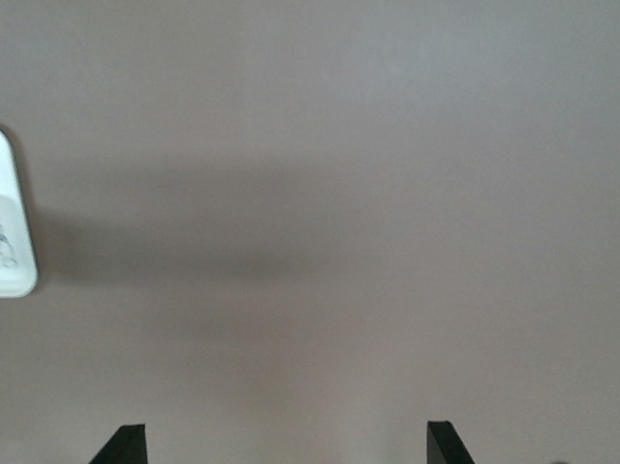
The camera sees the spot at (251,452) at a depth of 26.5 in.
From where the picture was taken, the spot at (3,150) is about 22.5 in away.
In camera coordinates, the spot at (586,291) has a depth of 22.7 in.
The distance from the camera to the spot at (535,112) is 20.8 in.
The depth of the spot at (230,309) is 24.2 in.
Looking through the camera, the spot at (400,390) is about 24.8 in away.
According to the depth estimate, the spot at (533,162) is 21.3 in from the camera.
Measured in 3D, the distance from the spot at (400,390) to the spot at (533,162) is 13.2 in.
